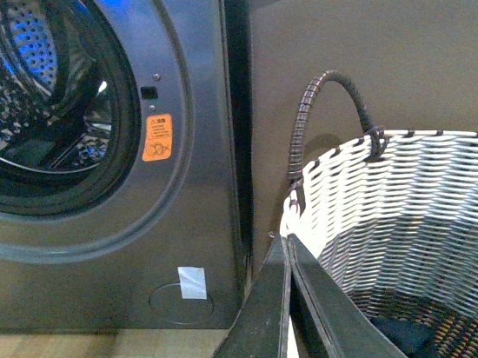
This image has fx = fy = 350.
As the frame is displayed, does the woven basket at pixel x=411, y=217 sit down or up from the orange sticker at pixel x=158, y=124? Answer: down
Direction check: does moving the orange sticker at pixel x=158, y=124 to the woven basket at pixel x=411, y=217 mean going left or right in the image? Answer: right
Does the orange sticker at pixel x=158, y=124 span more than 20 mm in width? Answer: Yes.
